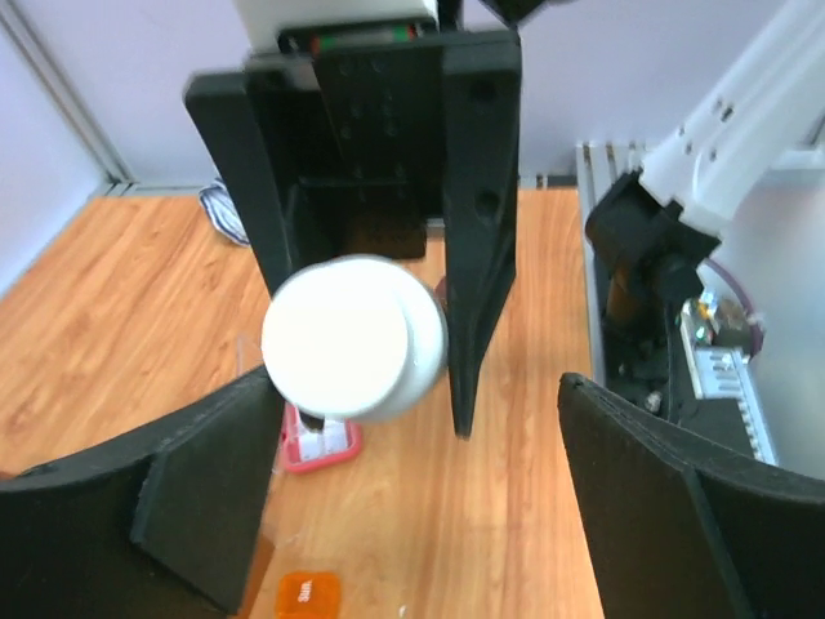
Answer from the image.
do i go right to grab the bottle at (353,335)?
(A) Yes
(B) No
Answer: B
